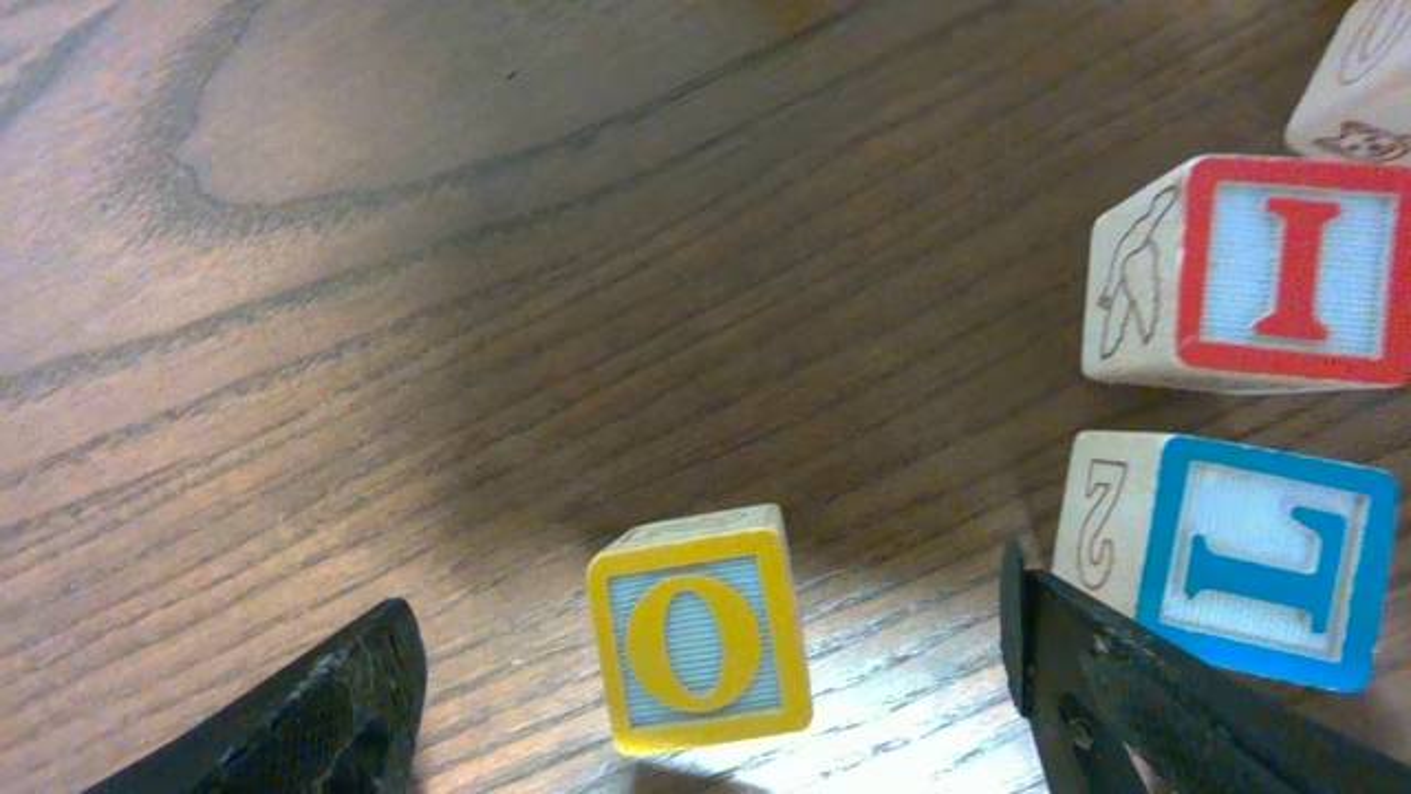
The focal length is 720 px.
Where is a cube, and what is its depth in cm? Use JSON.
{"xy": [1251, 256], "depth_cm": 9.7}
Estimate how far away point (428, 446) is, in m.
0.140
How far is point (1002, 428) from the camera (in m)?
0.129
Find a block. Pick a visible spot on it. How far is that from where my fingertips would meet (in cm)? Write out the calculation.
Where the fingertips would meet: pixel (697, 657), depth ~ 9.5 cm
Block: pixel (693, 607), depth ~ 10.2 cm
Forward = object depth - fingertip depth = 10.2 - 9.5 = 0.7 cm
Right of the fingertips ~ -0.1 cm
Down from the fingertips ~ -0.4 cm
Distance = sqrt(forward**2 + right**2 + down**2) = sqrt(0.7**2 + (-0.1)**2 + (-0.4)**2) = 0.8 cm
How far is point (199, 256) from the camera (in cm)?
14.8
